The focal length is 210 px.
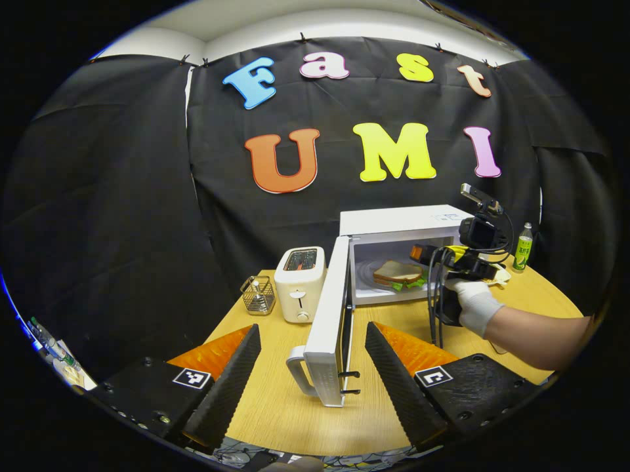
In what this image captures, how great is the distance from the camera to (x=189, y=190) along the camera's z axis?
71.6cm

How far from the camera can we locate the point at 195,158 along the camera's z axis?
2.395 ft

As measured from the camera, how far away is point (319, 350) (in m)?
0.160

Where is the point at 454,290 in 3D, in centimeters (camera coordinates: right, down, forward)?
(20.8, 9.1, 25.3)

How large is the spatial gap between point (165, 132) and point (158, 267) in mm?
595

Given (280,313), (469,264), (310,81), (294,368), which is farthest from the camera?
(310,81)

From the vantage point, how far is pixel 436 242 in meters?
0.510

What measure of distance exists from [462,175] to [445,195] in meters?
0.145

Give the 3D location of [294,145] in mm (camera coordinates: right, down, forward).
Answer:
(-79, -405, 756)

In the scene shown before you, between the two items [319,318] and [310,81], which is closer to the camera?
[319,318]

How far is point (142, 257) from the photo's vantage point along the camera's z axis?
546 millimetres

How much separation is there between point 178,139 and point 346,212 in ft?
2.469

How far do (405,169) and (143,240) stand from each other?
1.054m

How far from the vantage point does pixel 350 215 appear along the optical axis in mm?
637

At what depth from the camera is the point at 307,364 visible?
16.5 centimetres

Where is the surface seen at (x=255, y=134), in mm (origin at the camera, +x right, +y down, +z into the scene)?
(-241, -471, 734)

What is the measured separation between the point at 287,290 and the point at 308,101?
0.816 m

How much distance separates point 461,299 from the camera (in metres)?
0.231

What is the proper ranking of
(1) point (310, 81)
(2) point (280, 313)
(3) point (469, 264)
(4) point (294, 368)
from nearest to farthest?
(4) point (294, 368)
(3) point (469, 264)
(2) point (280, 313)
(1) point (310, 81)

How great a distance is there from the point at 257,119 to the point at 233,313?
2.691 feet

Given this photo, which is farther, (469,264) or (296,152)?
(296,152)

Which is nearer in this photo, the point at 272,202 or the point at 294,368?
the point at 294,368

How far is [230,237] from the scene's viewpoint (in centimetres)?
83.6
